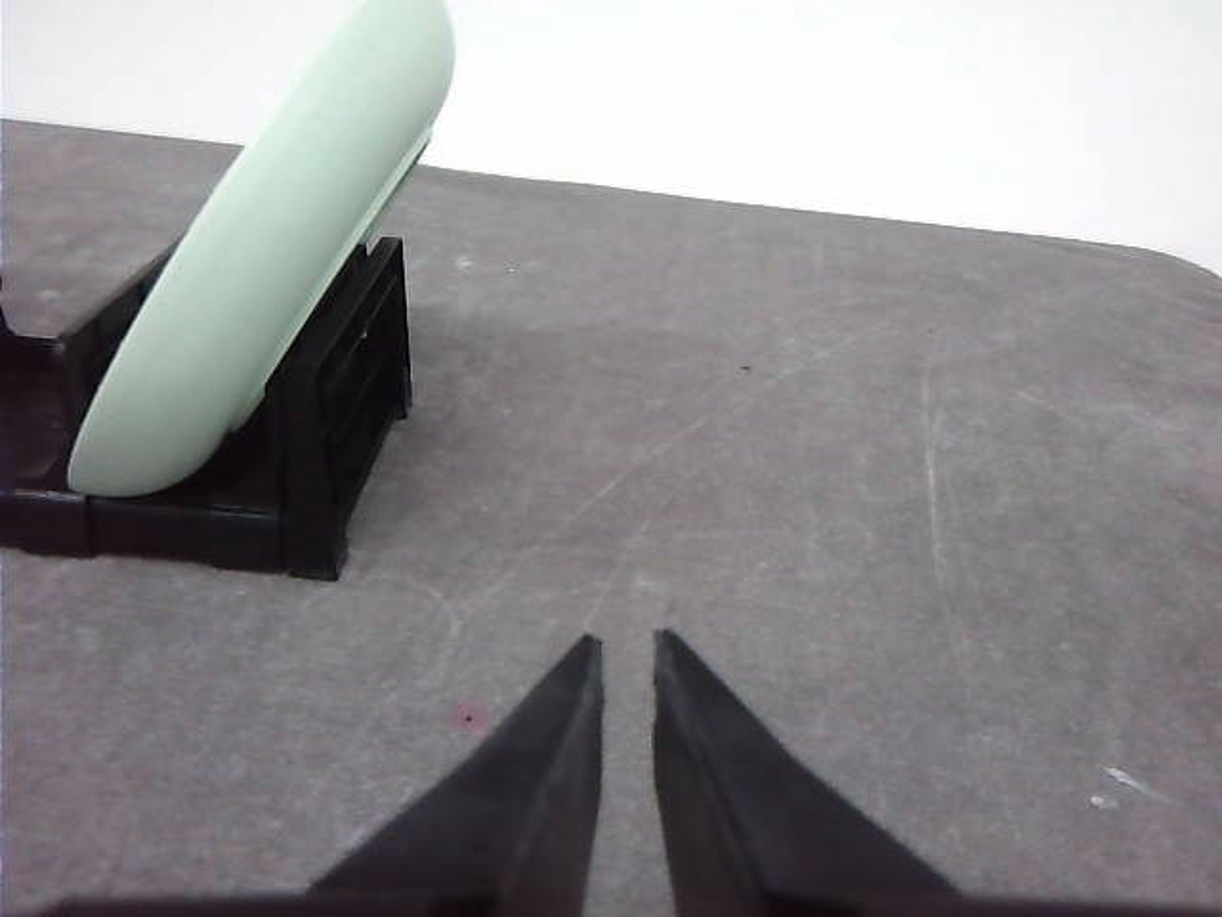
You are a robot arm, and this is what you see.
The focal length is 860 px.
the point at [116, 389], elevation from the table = 0.090 meters
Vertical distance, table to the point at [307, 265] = 0.116 meters
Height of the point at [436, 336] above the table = 0.000 meters
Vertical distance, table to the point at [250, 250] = 0.124 meters
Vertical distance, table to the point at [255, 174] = 0.141 meters
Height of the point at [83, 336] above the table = 0.075 meters
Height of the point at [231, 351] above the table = 0.095 meters
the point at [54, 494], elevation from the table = 0.024 meters
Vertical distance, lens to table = 0.208 meters
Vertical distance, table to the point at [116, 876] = 0.000 meters
